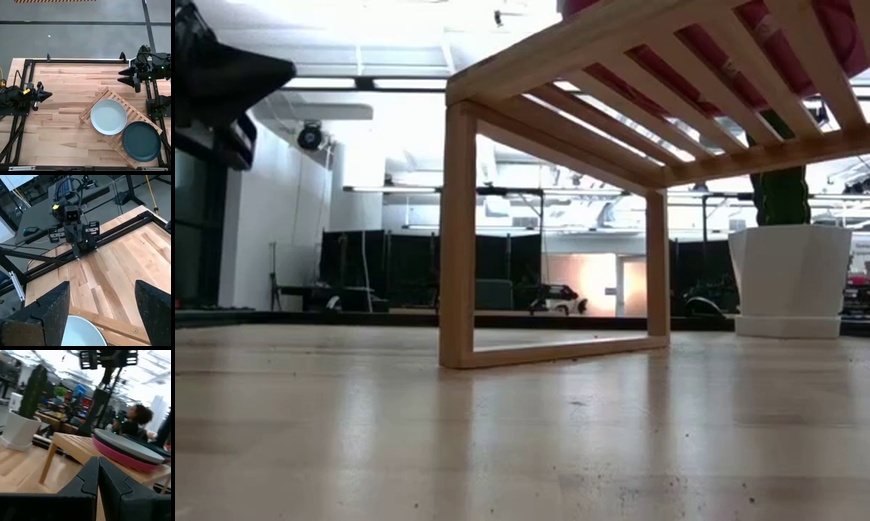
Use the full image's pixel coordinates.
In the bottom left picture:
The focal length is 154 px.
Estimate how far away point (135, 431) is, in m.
2.172
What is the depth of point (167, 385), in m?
4.738
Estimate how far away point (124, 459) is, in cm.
34.5
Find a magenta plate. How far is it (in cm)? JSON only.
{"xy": [121, 454], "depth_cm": 34.3}
